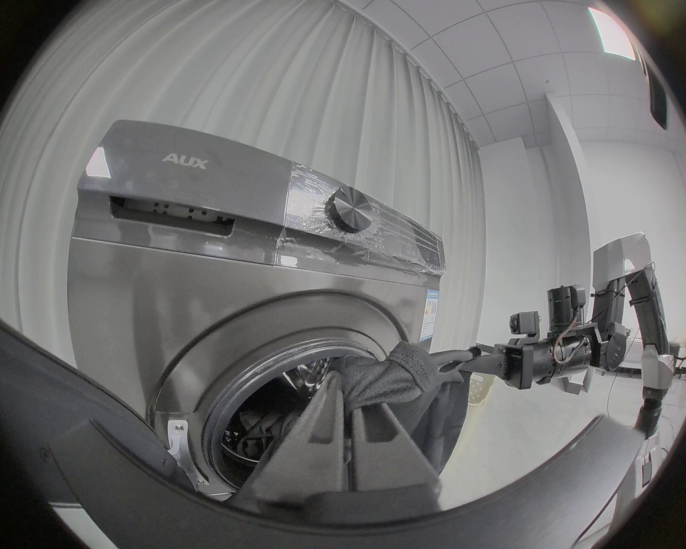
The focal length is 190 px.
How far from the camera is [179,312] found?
0.13m

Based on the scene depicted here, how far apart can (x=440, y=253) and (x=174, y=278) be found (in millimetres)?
451

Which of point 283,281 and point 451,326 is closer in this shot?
point 283,281

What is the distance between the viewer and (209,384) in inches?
5.95

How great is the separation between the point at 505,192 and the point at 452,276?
1.74 metres

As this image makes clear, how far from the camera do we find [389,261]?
0.909ft

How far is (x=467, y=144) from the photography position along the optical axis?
5.929ft

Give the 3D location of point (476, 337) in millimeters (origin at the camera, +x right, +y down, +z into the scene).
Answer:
(1683, 801, 1965)

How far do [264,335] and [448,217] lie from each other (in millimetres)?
1502

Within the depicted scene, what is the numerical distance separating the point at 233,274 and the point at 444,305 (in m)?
1.45

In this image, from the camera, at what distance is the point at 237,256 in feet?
0.52

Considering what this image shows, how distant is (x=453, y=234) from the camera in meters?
1.34

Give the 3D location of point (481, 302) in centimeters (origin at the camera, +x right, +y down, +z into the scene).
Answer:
(169.5, 34.9, 194.8)

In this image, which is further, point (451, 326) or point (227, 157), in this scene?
point (451, 326)

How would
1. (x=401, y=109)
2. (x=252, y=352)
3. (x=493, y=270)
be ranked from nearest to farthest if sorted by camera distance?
(x=252, y=352), (x=401, y=109), (x=493, y=270)

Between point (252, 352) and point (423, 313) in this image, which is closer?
point (252, 352)

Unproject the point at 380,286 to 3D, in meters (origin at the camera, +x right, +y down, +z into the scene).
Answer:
(0.056, 0.019, 0.272)

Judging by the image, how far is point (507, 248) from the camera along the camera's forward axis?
1803 mm

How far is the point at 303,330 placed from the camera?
0.22 metres

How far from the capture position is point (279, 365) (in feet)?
0.63

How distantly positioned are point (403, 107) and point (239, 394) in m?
1.58

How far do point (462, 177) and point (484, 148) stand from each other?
57.12 inches

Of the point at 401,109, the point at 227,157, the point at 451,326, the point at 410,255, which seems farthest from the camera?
the point at 451,326
